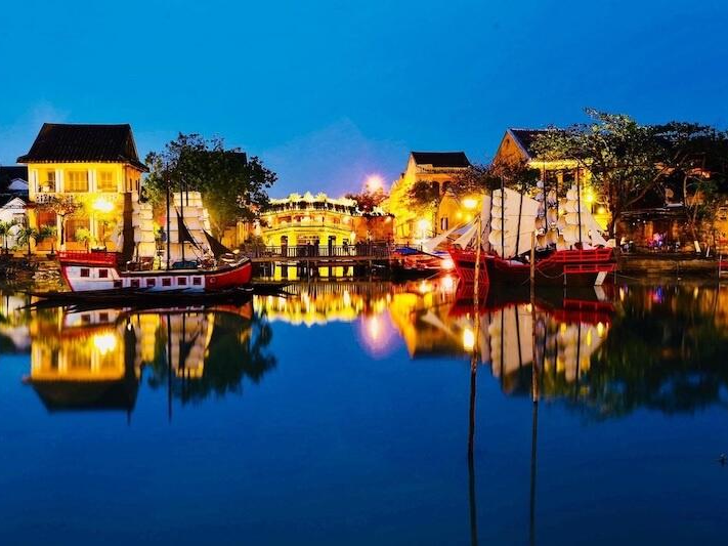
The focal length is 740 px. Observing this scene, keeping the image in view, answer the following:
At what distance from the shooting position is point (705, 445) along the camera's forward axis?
11302mm

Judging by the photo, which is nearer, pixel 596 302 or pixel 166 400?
pixel 166 400

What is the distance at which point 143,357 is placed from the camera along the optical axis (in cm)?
1888

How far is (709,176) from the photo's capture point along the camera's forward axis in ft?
154

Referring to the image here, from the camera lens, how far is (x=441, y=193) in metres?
67.0

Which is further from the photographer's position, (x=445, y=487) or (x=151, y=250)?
(x=151, y=250)

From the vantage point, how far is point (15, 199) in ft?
162

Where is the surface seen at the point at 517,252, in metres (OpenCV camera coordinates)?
(8.42, -1.12, 40.47)

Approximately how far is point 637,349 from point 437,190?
48829mm

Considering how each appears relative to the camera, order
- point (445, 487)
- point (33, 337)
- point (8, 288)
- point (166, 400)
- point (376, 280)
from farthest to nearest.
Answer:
point (376, 280) → point (8, 288) → point (33, 337) → point (166, 400) → point (445, 487)

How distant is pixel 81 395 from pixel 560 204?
1309 inches

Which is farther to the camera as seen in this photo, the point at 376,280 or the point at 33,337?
the point at 376,280

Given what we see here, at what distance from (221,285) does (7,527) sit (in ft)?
79.7

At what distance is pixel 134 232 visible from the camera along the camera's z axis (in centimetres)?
3407

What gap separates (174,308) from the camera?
96.7ft

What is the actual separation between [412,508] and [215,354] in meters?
11.5

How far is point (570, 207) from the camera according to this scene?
40273 millimetres

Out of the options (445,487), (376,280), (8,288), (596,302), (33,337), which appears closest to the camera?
(445,487)

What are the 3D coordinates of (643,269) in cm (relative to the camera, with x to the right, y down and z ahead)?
(1728, -19, 4563)

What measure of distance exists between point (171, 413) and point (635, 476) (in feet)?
26.1

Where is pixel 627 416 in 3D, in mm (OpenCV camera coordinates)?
(4615, 2514, 12945)

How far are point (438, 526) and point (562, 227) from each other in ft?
112

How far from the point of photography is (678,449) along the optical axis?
11.1 metres
